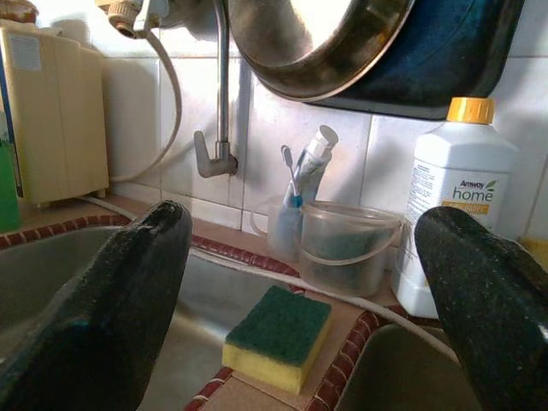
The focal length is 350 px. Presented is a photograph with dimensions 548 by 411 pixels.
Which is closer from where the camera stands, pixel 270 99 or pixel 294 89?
pixel 294 89

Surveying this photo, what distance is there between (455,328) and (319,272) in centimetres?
29.9

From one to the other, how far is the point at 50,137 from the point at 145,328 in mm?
605

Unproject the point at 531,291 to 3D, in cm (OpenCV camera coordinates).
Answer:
(4.6, 1.6, 6.1)

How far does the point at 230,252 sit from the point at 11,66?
1.377 feet

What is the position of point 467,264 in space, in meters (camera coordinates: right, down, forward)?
(0.043, 0.014, 0.077)

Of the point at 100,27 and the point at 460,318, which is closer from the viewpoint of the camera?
the point at 460,318

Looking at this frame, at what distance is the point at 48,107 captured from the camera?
1.796 ft

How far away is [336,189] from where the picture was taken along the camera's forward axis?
475 millimetres

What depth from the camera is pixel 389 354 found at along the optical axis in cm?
35.6

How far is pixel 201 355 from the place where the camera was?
0.487 meters

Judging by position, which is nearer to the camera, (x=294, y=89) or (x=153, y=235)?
(x=153, y=235)

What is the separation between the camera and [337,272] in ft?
1.204

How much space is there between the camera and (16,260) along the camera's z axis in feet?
1.567

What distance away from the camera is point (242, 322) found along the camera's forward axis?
294 mm

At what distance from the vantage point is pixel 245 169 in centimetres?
54.3

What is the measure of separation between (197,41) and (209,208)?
0.270 m

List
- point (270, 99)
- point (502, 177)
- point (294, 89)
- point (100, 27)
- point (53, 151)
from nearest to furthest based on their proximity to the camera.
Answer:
1. point (502, 177)
2. point (294, 89)
3. point (270, 99)
4. point (53, 151)
5. point (100, 27)

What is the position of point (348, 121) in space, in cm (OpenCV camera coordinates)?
(9.7, -10.4, 45.1)

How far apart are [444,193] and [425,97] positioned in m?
0.116

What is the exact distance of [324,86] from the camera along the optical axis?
0.410 metres

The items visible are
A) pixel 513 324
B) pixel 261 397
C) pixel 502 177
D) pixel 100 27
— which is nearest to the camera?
pixel 513 324

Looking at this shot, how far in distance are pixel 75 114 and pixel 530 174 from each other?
66.7 centimetres
